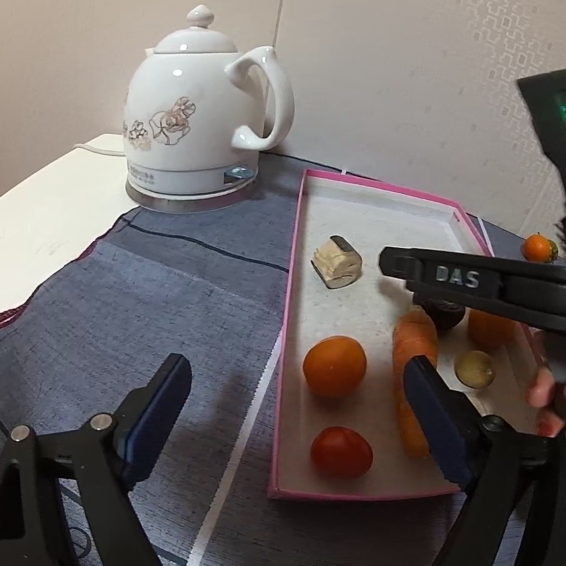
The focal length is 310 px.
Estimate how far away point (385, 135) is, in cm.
35.0
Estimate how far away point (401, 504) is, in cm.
12.3
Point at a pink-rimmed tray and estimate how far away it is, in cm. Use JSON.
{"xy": [374, 215], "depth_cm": 32.3}
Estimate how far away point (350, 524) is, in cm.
11.4
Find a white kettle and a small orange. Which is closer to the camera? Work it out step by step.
White kettle: at (196, 139), depth ≈ 23.9 cm
Small orange: at (334, 367), depth ≈ 15.2 cm
Comparison: 15.2 < 23.9
Closer: small orange
